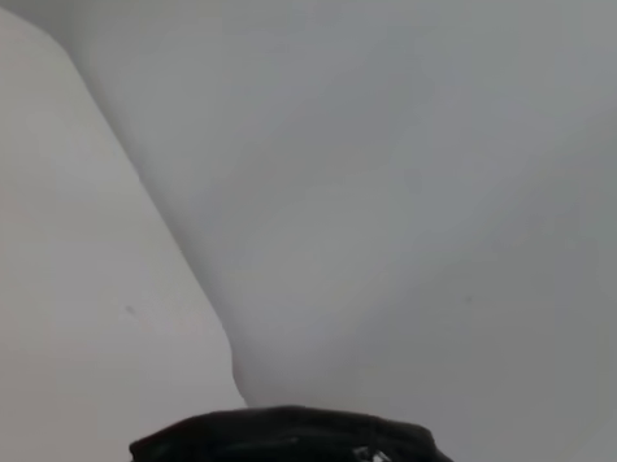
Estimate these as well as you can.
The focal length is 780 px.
* **depth difference (pixel (160, 56) farther than pixel (56, 226)):** 19.7 cm
* **camera range to pixel (472, 81):** 51.3 cm
* **depth reading for pixel (302, 283):** 55.6 cm
